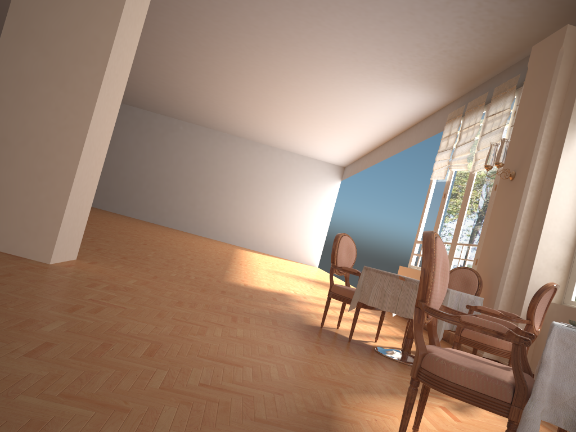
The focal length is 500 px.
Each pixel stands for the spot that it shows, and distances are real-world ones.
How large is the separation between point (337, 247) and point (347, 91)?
6354mm

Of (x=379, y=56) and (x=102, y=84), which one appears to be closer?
(x=102, y=84)

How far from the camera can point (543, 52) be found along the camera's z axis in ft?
16.9

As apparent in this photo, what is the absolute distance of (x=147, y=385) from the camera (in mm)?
2026

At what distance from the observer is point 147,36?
33.6 ft

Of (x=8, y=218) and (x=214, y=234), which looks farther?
(x=214, y=234)

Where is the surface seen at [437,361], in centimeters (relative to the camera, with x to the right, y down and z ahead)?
(59, 55, 195)

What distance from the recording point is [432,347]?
2158 mm

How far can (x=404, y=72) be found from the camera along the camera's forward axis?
8.51 metres

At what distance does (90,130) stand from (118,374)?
2794 millimetres

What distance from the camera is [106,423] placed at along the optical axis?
159 cm

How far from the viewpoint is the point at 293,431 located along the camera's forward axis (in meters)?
1.96

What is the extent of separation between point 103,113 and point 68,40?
2.13ft

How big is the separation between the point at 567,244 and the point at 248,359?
3.36 metres

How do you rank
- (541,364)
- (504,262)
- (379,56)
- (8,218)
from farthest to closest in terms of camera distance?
1. (379,56)
2. (504,262)
3. (8,218)
4. (541,364)

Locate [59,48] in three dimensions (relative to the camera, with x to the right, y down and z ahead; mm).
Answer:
(-1923, -1459, 4195)

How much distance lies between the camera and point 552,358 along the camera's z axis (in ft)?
5.27

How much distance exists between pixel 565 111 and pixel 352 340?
2.97 metres

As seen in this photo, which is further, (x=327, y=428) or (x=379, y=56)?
(x=379, y=56)

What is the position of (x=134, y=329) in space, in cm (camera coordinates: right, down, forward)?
(-87, 61, 283)

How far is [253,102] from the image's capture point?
13.2 m

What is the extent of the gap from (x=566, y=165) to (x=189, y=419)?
14.0ft

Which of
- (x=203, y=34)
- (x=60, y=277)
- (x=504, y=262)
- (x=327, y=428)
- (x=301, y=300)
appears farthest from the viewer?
(x=203, y=34)
